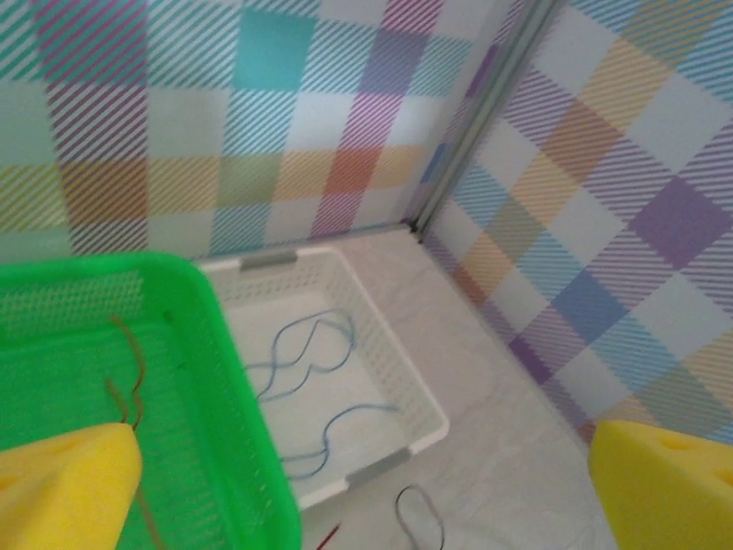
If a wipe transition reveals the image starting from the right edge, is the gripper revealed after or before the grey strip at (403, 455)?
after
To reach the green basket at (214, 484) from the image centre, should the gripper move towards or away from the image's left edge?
towards
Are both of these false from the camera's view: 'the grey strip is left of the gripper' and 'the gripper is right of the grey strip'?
yes
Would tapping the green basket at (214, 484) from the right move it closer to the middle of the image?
no
